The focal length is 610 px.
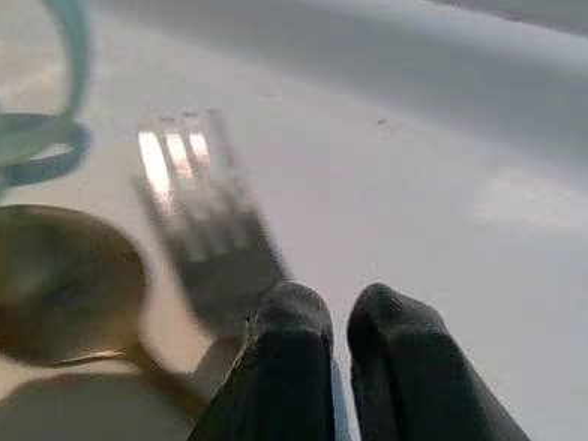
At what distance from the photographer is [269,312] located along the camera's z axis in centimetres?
9.2

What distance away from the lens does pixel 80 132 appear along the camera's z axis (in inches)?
7.95

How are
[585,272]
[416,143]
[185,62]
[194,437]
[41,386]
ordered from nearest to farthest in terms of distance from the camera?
[194,437]
[41,386]
[585,272]
[416,143]
[185,62]

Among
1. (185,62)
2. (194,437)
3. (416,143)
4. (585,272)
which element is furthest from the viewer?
(185,62)

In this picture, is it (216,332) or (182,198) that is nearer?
(216,332)

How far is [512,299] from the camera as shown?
15.8cm

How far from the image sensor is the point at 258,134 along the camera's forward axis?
7.98 inches

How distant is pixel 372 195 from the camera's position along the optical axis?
18.3 centimetres

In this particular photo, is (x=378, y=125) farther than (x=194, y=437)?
Yes

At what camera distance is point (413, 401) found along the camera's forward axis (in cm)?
6.7

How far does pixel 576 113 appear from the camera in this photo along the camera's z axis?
0.549ft

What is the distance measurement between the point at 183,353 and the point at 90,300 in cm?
2.9

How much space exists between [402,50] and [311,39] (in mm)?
32

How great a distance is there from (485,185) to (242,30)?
99 millimetres

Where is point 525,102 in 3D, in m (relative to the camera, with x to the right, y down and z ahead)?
(0.065, -0.033, 0.174)

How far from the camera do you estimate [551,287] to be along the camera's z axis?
0.526 feet

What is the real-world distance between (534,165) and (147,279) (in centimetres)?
11.4

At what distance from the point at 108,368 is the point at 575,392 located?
10.9 centimetres

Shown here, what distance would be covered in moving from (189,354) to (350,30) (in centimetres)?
11.3

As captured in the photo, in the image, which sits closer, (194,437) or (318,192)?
(194,437)

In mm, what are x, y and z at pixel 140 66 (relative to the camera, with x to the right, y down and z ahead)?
(-57, -57, 231)

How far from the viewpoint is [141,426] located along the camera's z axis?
132mm

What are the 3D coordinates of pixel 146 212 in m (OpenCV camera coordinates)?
(-0.043, -0.002, 0.176)
